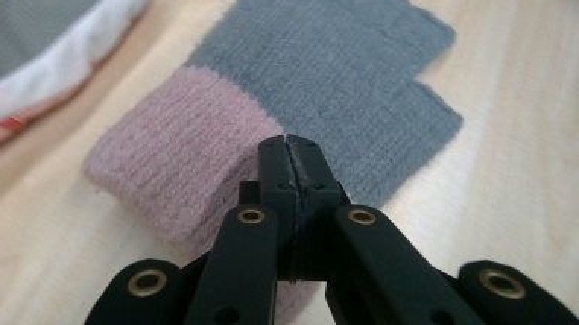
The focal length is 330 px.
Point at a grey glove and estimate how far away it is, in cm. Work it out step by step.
Pixel: (329, 58)
Opposite edges: (205, 39), (381, 205)
Span in pixels = sqrt((381 - 205)**2 + (205 - 39)**2) = 242 px
True span ~ 10.1 cm
Depth = focal length * true span / span in pixels = 330 * 10.1 / 242 = 13.8 cm
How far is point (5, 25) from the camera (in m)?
0.112
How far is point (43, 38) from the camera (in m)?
0.115
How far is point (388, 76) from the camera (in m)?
0.135
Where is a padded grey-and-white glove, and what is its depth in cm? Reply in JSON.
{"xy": [26, 29], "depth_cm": 11.4}
